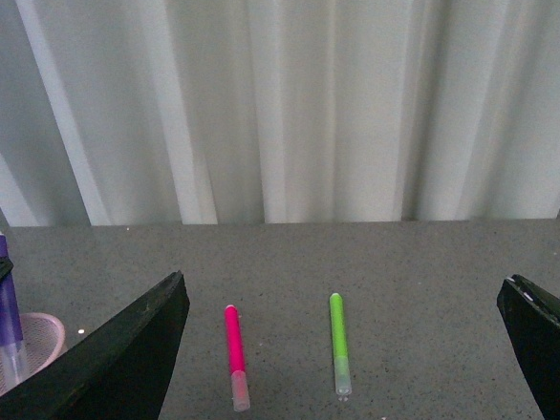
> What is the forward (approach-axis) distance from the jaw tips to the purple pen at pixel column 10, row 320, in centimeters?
15.5 cm
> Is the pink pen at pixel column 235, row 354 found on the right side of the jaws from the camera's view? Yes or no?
no
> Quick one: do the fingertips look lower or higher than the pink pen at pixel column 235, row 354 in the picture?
higher
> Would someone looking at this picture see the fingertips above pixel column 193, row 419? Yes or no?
yes
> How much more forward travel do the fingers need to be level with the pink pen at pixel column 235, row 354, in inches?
7.5 in
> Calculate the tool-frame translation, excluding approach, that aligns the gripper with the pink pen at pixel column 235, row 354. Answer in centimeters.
8.4 cm to the left; 27.5 cm down
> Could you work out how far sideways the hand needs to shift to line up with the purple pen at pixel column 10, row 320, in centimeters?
26.5 cm to the left
